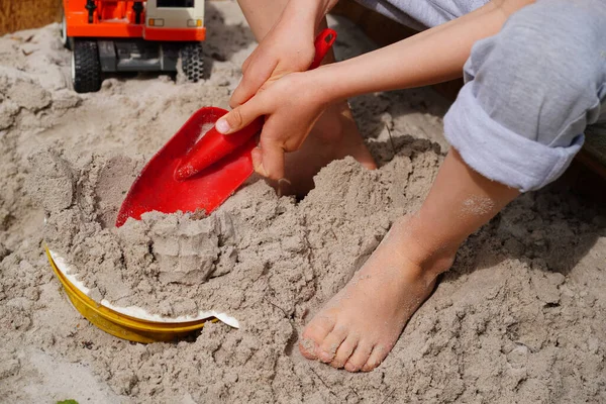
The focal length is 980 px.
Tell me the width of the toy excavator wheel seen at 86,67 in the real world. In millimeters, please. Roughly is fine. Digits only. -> 30
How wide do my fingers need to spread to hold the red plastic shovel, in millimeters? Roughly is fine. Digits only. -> 74
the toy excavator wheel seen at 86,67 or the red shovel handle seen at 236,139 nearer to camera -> red shovel handle
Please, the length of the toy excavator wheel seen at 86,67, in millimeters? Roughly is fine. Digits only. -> 55
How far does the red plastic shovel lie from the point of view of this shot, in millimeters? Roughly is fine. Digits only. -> 876
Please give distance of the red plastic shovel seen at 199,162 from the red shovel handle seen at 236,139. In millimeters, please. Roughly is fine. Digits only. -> 42
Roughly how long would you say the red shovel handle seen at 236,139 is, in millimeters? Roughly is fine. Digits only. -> 188
